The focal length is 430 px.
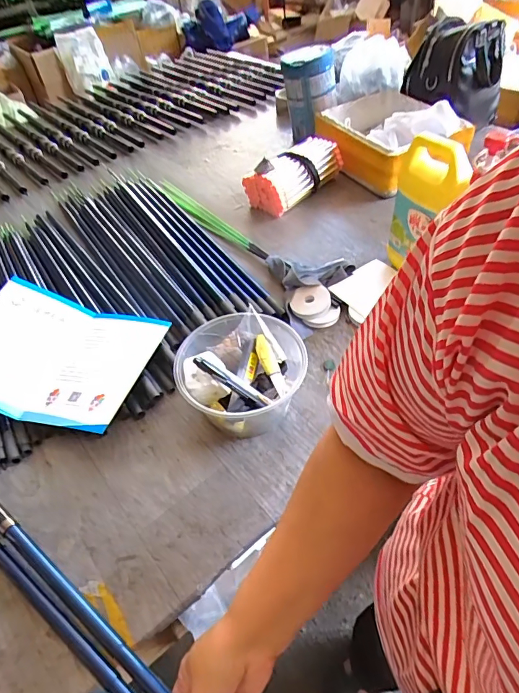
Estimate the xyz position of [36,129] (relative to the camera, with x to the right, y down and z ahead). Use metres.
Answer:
(-0.703, -0.684, 1.357)

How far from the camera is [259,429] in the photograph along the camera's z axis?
57.5 cm

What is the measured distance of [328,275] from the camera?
0.758 meters

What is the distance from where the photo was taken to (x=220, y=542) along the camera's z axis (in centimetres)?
48.7

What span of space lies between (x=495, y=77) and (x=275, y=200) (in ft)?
2.088

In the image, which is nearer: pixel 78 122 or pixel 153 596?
pixel 153 596

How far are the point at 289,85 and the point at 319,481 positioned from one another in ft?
3.616

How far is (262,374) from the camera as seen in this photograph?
590 millimetres

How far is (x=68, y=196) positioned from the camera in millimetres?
1066

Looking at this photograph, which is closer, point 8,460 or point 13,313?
point 8,460

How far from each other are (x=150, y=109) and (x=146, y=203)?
0.688m

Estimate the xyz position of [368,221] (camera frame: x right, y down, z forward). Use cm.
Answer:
(22.7, -26.0, 89.6)

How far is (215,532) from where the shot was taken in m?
0.496

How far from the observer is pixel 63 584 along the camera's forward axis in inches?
17.96

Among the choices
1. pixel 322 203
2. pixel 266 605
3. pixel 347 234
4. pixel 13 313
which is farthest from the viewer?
pixel 322 203

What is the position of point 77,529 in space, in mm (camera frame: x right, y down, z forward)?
(-217, 218, 512)

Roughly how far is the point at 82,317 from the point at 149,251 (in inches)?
7.93

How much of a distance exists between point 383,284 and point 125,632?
633mm

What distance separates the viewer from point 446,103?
2.988 feet

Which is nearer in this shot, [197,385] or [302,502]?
[302,502]

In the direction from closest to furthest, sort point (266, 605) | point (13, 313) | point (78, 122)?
1. point (266, 605)
2. point (13, 313)
3. point (78, 122)

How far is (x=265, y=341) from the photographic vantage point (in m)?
0.586

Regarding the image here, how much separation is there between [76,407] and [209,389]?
0.189m
